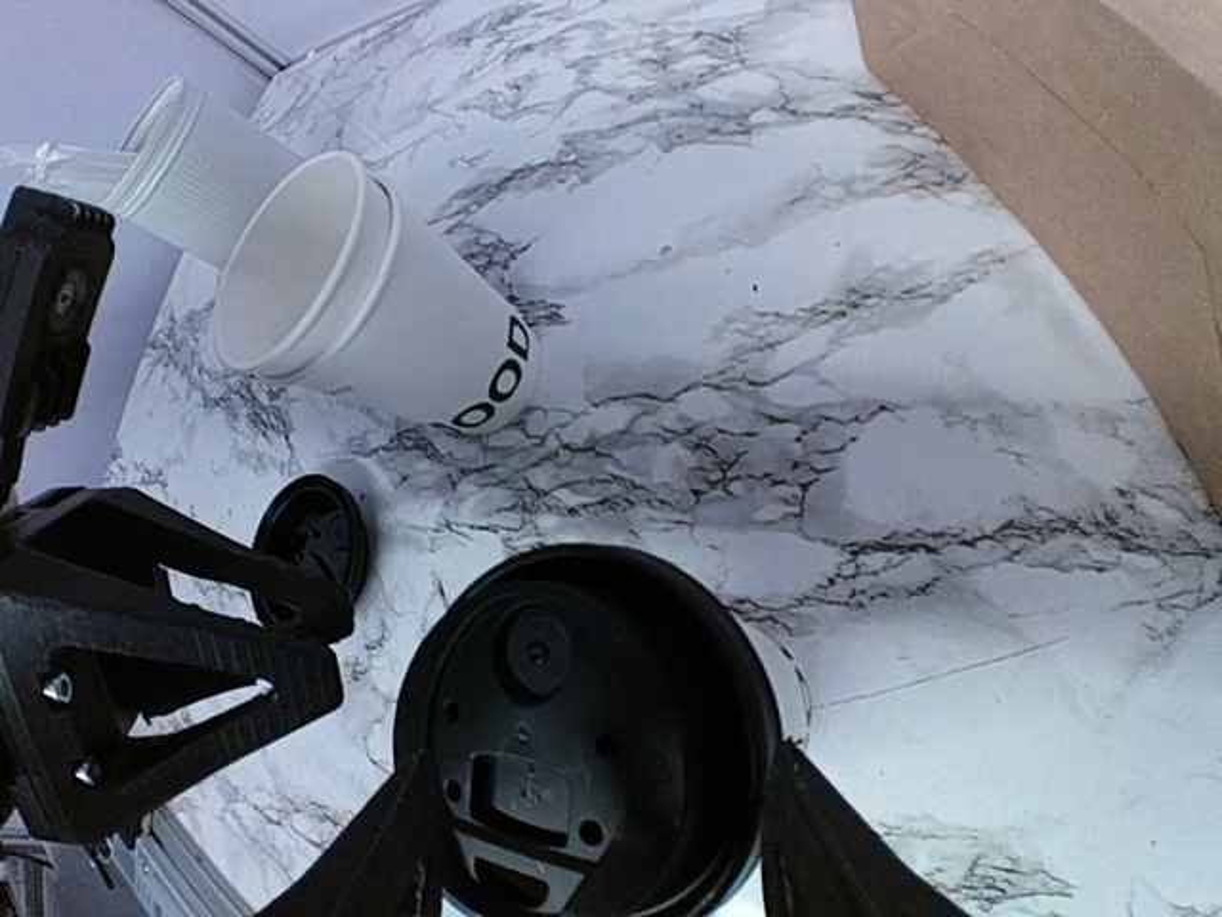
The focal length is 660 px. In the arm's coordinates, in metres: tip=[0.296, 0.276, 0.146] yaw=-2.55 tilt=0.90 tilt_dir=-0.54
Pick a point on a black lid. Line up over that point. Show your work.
Black lid: at (587, 698)
Going straight down, the gripper lands at: (636, 776)
Offset right in the image ≈ -0.010 m
Offset up in the image ≈ 0.014 m
Image right, in the arm's axes = (cos(yaw), sin(yaw)) = (cos(-2.55), sin(-2.55)) = (-0.830, -0.558)
Image up, in the arm's axes = (-sin(yaw), cos(yaw)) = (0.558, -0.830)
Move = offset right × image right + offset up × image up = -0.010 × (-0.830, -0.558) + 0.014 × (0.558, -0.830) = (0.016, -0.006) m
New position = tip + move = (0.296, 0.276) + (0.016, -0.006) = (0.312, 0.270) m
Distance to move = √(0.016² + (-0.006)²) = 0.017 m
Already lined up (within 0.02 m)? 0.017 < 0.02, so yes
